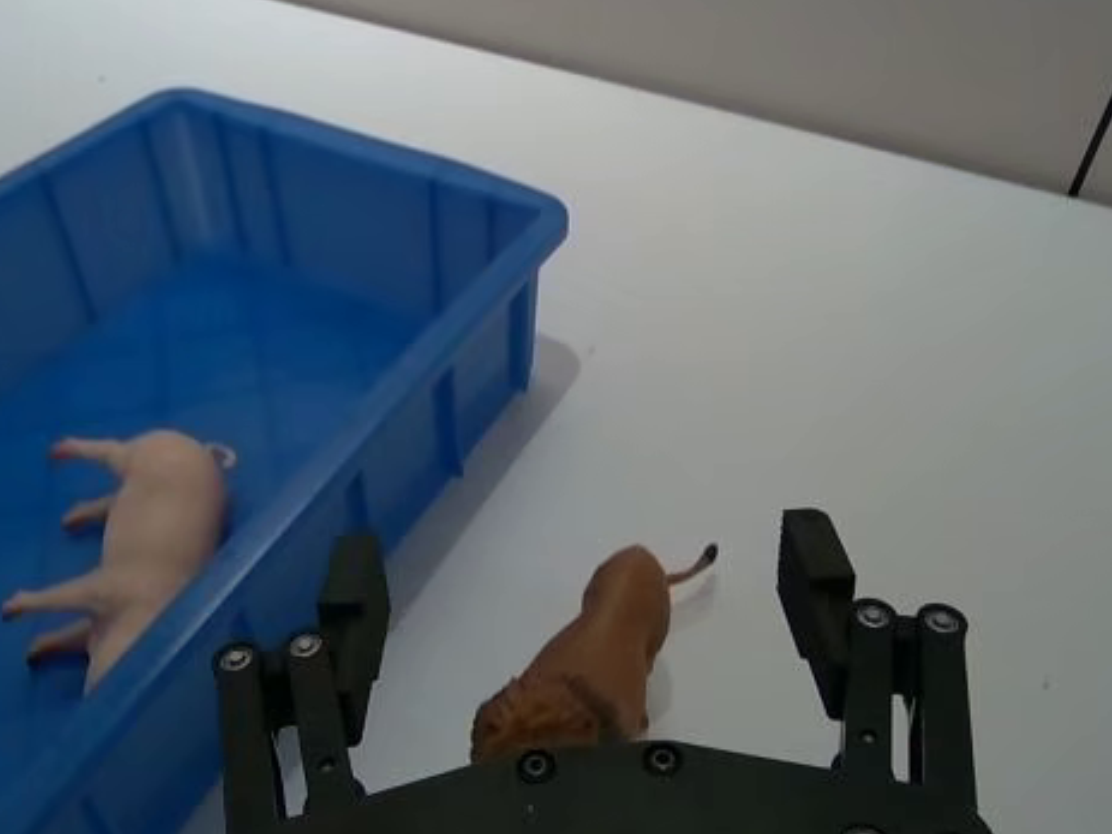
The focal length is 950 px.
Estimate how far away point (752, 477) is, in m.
0.324
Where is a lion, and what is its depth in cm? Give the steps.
Pixel: (596, 654)
Edge pixels: (557, 634), (648, 709)
Size in pixels = sqrt((648 - 557)^2 + (709 - 634)^2) = 118 px
Actual size: about 2.6 cm
Distance from the camera = focal length * actual size / size in pixels = 950 * 2.6 / 118 = 20.9 cm
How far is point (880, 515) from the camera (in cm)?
31.3
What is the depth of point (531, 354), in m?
0.346
